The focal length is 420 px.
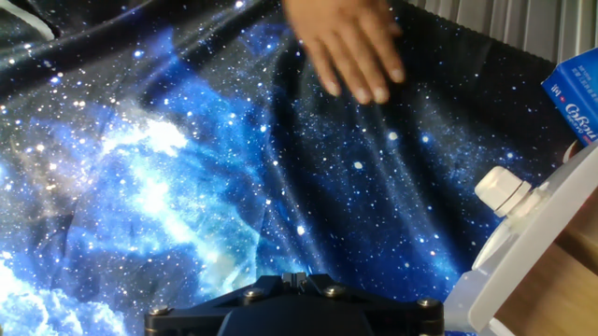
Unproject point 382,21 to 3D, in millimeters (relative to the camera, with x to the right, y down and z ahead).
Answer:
(78, -138, 408)

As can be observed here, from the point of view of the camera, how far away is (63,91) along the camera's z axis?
0.506m

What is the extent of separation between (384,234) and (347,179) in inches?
2.67

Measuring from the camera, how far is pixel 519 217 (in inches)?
10.20

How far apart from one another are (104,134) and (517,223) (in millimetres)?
426

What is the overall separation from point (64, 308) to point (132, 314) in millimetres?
70

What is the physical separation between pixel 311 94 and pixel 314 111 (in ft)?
0.070

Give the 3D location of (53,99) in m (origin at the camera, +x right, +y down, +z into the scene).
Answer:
(-0.294, -0.077, 0.504)

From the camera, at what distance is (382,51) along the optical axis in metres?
0.417

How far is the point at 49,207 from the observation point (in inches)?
17.96

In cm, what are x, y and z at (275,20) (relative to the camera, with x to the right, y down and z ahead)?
(-3.2, -17.2, 50.6)

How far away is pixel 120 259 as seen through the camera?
1.422ft

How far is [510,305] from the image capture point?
246mm

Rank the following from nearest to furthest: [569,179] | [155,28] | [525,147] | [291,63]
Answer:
[569,179] → [525,147] → [291,63] → [155,28]

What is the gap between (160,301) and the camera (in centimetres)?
41.7

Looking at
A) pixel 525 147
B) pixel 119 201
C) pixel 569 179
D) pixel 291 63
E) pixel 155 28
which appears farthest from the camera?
pixel 155 28

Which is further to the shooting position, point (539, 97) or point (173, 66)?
point (173, 66)

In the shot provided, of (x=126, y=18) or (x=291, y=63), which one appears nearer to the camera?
(x=291, y=63)

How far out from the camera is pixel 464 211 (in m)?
0.420

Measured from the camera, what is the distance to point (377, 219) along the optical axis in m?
0.426

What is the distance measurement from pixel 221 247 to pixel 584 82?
0.394 m

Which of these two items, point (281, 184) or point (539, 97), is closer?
point (281, 184)

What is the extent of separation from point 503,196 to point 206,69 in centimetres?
35.9
